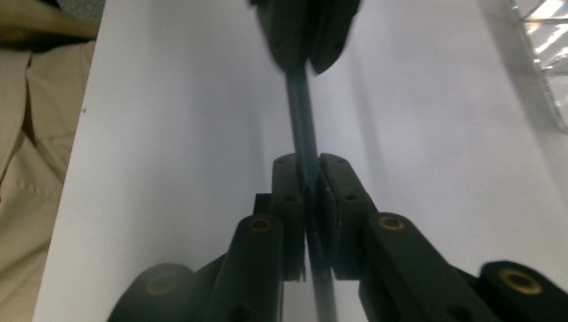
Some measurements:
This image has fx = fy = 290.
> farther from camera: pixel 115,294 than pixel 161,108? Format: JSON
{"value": false}
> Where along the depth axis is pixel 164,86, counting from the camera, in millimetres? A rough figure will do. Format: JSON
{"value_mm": 184}
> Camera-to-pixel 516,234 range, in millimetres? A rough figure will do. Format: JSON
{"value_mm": 152}
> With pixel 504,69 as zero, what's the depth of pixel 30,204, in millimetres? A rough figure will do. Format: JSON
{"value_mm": 44}
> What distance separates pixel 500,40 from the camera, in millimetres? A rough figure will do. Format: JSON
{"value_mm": 193}
